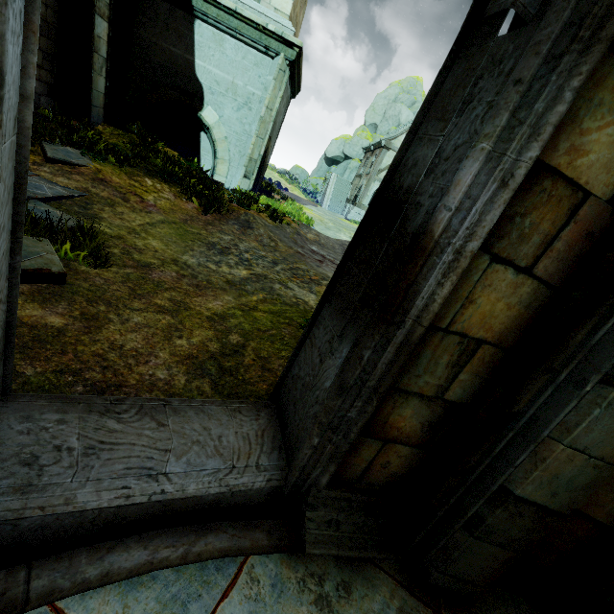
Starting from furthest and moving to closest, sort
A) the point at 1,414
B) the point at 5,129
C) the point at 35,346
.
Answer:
the point at 35,346 > the point at 1,414 > the point at 5,129

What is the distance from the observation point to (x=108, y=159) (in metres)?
6.98

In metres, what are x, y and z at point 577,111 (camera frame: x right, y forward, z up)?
(1.06, 1.20, 0.77)

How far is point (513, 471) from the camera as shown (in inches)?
63.5

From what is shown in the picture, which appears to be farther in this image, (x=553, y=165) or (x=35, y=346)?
(x=35, y=346)

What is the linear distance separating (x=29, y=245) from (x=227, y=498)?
3.28 metres

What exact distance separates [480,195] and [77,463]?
2221 mm

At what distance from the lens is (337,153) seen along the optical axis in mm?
42156

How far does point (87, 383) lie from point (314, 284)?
4.55 meters

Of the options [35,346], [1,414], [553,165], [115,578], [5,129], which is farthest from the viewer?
[35,346]

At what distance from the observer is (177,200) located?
23.5 ft

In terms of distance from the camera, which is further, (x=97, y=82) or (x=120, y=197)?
(x=97, y=82)

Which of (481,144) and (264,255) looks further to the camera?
(264,255)

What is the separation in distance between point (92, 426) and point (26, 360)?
1.24 metres

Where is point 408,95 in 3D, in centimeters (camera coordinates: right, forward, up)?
(1335, 4050, 2791)

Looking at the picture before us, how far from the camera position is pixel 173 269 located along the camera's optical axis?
4.77 meters

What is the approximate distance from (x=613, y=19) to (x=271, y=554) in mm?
2763

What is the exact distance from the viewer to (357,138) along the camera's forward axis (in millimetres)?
40656

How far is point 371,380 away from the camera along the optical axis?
1614 millimetres

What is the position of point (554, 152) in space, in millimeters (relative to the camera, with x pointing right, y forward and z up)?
(1013, 1259, 635)

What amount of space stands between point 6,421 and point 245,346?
2351mm

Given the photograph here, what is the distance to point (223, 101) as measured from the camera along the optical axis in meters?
9.94

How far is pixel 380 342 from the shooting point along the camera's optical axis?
5.14 ft
